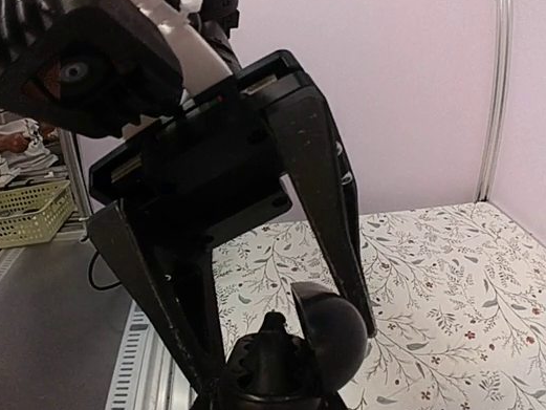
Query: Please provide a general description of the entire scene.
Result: A black robotic gripper extends over a surface with a floral pattern, with a dark, rounded object at its fingers. A yellow basket and some assorted items are visible at the left, beside a grey surface. Pale, plain panels form the background.
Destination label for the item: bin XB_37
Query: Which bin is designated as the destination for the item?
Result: The designated destination is bin XB_37.
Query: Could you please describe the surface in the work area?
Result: The surface is white or cream, with a printed pattern of leafy branches and small red flowers.
Query: What distance separates pixel (464, 119) from the camera in centimetres?
Result: 79.0 cm
Query: distance camera the point at pixel (273, 405)
In centimetres, please.
Result: 6.2 cm
Query: How much is the distance from pixel (4, 148) to the point at pixel (273, 405) in centimetres?
Result: 134.8 cm
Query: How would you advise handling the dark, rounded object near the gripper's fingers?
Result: Grip it gently from opposite sides.
